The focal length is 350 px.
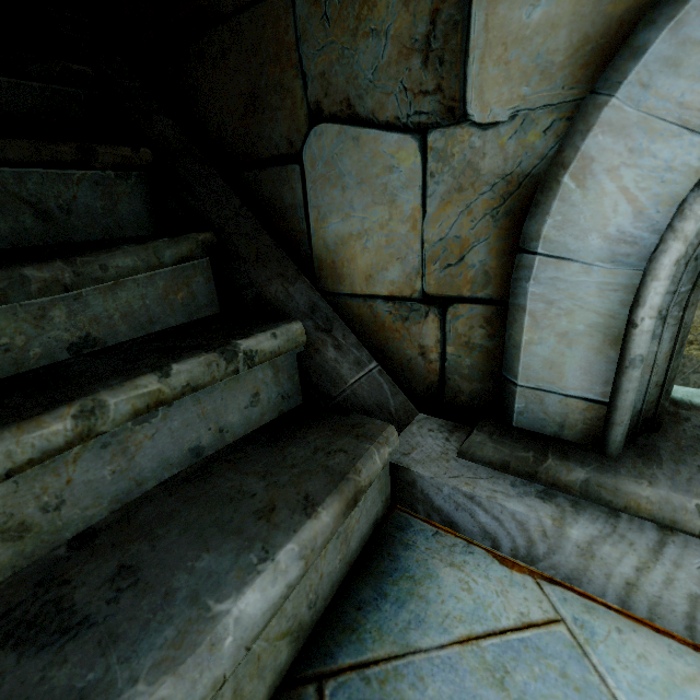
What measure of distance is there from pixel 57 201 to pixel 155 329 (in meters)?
0.47

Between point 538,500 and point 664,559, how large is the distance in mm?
224

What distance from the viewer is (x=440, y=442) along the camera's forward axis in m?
1.05

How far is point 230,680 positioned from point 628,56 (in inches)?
51.0

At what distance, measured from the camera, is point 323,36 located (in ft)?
3.36

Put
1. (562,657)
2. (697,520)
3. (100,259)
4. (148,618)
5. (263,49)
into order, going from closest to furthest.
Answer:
(148,618), (562,657), (697,520), (100,259), (263,49)

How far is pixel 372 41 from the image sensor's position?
951mm

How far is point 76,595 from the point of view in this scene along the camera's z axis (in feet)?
1.86

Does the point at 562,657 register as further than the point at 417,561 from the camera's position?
No

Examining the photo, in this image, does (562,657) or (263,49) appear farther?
(263,49)

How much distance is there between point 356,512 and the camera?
84cm

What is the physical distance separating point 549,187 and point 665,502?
736 millimetres

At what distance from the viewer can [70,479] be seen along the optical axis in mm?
660

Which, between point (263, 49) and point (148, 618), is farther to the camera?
point (263, 49)

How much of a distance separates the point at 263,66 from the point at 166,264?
757mm

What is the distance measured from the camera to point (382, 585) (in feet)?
2.65

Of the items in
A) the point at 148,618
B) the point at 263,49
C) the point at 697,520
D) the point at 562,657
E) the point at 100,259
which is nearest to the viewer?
the point at 148,618

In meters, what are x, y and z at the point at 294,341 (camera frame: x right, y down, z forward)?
(-0.16, -0.02, 1.03)

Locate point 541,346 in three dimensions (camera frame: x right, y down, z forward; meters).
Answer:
(0.50, -0.01, 0.92)

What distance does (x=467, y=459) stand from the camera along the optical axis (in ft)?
3.16

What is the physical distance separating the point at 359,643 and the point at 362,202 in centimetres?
115

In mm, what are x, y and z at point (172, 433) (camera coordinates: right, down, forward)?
(-412, 194, 811)

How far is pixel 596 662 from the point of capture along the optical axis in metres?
0.65
